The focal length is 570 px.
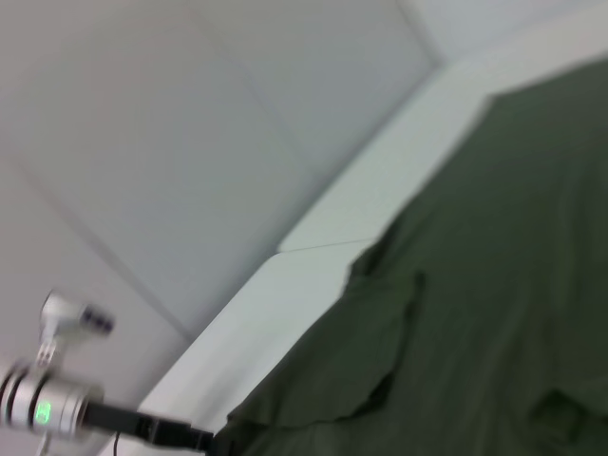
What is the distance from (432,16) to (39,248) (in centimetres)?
86.8

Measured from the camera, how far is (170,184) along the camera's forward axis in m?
0.958

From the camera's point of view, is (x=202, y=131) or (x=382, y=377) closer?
(x=382, y=377)

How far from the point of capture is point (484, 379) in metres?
0.429

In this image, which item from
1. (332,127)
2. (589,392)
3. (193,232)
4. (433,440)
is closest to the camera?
(589,392)

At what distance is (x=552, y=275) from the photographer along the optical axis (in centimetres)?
47.0

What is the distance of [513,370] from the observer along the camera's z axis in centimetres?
41.7

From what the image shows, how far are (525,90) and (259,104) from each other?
1.490 feet

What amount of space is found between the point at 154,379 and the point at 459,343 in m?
0.596

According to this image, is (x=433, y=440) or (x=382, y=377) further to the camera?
(x=382, y=377)

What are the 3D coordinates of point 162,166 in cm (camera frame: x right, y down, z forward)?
(-24.2, -10.3, 95.2)

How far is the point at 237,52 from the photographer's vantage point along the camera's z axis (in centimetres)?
102.5

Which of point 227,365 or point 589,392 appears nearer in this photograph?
point 589,392

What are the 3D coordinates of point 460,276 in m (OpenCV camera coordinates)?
(0.145, 0.046, 0.556)

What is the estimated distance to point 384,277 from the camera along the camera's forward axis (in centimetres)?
65.2

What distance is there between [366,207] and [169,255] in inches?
13.12

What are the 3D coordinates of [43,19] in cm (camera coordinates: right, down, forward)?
(-39.6, -31.3, 86.5)

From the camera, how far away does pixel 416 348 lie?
0.512 metres

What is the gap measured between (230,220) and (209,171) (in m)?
0.093

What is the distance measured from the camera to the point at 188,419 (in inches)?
28.39

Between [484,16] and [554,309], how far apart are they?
0.846 m

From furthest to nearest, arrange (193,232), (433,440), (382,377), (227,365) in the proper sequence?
1. (193,232)
2. (227,365)
3. (382,377)
4. (433,440)

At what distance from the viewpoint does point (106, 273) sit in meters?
0.898
